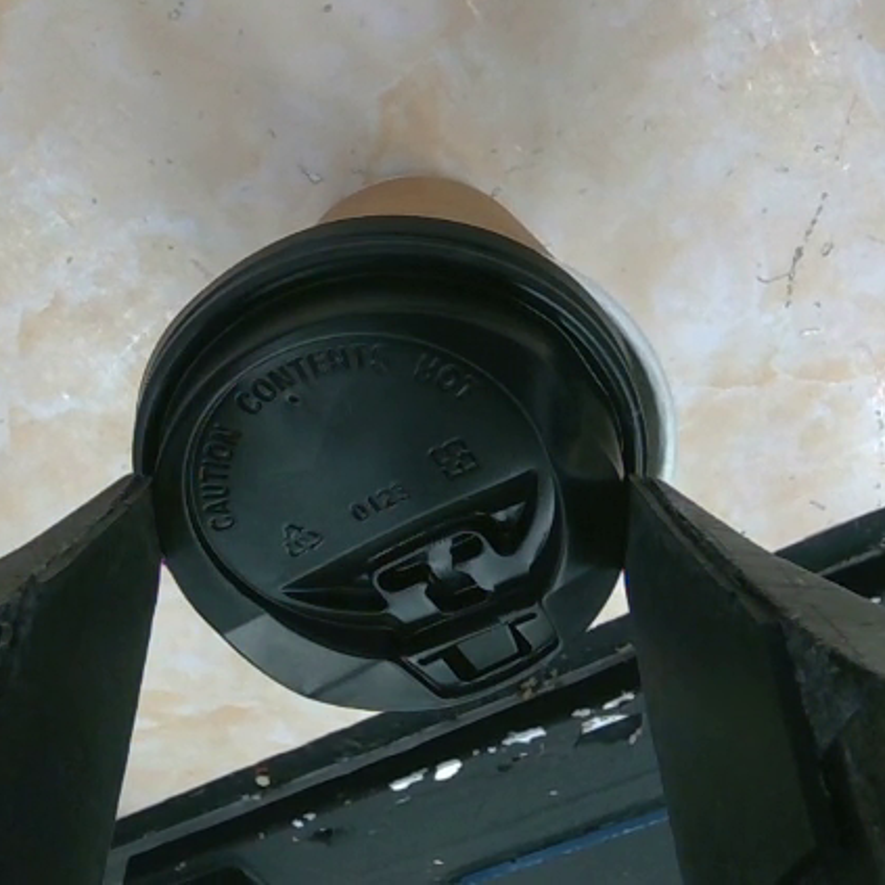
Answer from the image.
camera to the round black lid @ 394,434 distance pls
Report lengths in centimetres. approximately 13.8 cm
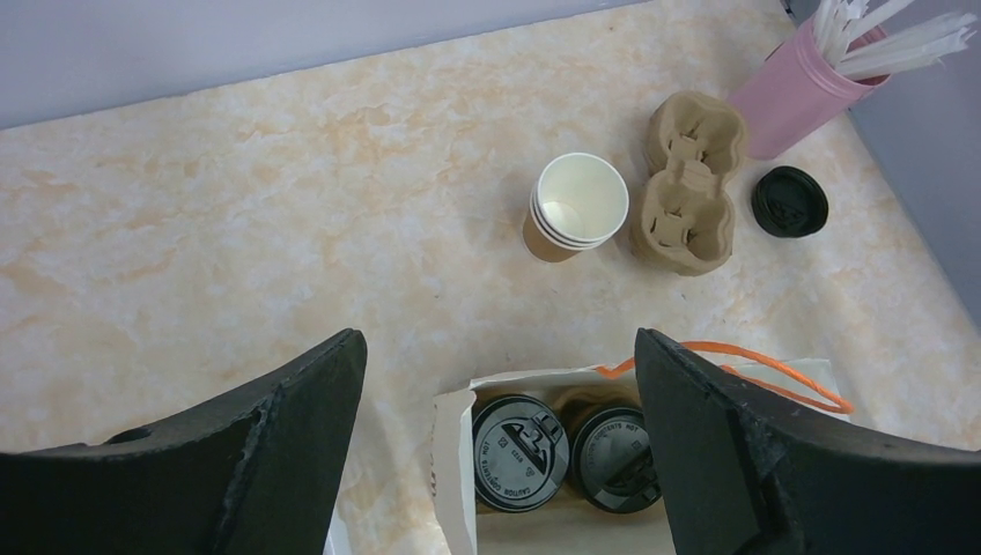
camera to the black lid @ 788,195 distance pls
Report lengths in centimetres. approximately 63.1 cm
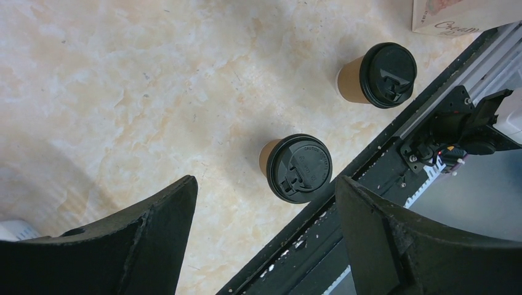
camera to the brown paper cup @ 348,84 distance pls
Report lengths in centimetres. approximately 39.6 cm
